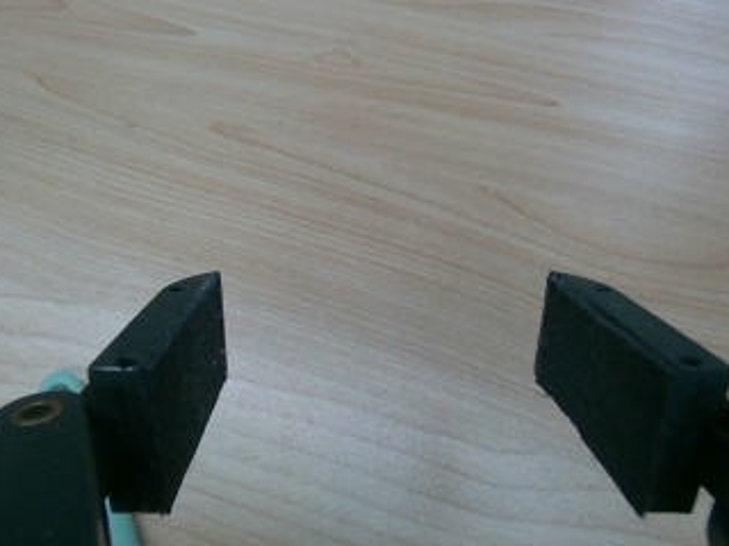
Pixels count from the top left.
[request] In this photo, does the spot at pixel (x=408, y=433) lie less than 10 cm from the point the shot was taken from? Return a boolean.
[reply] False
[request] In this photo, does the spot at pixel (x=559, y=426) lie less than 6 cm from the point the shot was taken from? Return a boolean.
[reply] False
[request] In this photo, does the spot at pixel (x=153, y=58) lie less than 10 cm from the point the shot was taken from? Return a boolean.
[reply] False
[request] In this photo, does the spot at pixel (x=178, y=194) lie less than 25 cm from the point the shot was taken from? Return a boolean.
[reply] True
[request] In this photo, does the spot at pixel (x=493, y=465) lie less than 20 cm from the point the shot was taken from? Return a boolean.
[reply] True
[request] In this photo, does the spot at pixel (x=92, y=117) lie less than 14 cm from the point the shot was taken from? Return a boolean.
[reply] False
